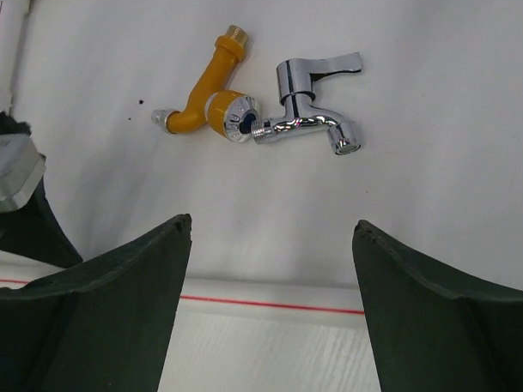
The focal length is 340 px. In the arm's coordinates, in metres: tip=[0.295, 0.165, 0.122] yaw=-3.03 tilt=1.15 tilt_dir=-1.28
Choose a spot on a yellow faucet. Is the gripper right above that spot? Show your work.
Yellow faucet: at (210, 100)
Going straight down, the gripper lands at: (326, 243)
Offset right in the picture: about -0.084 m
Offset up in the picture: about 0.113 m
Picture right, in the arm's axes = (cos(yaw), sin(yaw)) = (cos(-3.03), sin(-3.03)) = (-0.994, -0.111)
Picture up, in the arm's axes = (-sin(yaw), cos(yaw)) = (0.111, -0.994)
Move = offset right * picture right + offset up * picture up = -0.084 * (-0.994, -0.111) + 0.113 * (0.111, -0.994) = (0.096, -0.103) m
New position = tip + move = (0.295, 0.165) + (0.096, -0.103) = (0.391, 0.062) m
Distance to move = sqrt(0.096^2 + (-0.103)^2) = 0.141 m
Lined up (within 0.02 m)? 0.141 >= 0.02, so no
